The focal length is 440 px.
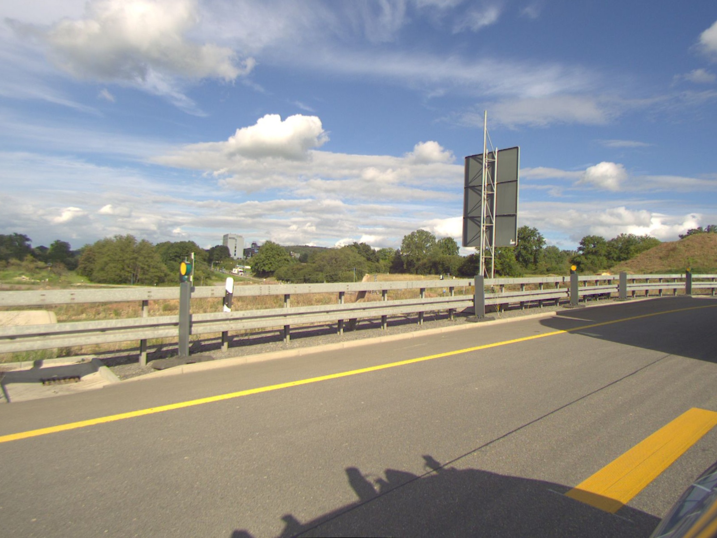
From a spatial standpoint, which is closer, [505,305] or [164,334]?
[164,334]

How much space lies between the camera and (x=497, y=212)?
14326 mm

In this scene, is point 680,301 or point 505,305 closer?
point 505,305

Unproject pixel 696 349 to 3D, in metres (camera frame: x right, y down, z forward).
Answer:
(6.19, 1.41, 8.31)

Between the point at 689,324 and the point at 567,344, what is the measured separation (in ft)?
18.0

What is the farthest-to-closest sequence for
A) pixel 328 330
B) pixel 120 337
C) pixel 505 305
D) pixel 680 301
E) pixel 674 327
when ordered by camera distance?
pixel 680 301 → pixel 505 305 → pixel 674 327 → pixel 328 330 → pixel 120 337

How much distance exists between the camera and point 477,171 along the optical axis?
15005 millimetres

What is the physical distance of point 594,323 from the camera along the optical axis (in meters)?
11.9

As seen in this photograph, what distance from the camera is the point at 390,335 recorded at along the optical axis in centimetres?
920

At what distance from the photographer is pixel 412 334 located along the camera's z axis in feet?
31.4

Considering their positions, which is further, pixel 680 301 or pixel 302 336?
pixel 680 301

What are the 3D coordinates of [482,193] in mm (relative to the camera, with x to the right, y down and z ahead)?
(4084, -2394, 14699)

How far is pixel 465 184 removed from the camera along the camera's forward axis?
15135 mm

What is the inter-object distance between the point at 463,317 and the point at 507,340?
314 centimetres

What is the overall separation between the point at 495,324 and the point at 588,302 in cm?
792

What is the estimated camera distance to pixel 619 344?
341 inches

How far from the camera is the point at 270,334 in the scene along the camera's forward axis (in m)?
9.38

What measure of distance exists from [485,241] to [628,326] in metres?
4.68

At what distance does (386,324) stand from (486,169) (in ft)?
21.9

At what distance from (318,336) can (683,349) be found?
22.2 feet

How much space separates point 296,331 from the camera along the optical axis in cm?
969

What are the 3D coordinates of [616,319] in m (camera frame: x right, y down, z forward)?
(7.19, 1.36, 12.56)

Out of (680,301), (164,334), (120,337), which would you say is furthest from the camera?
(680,301)
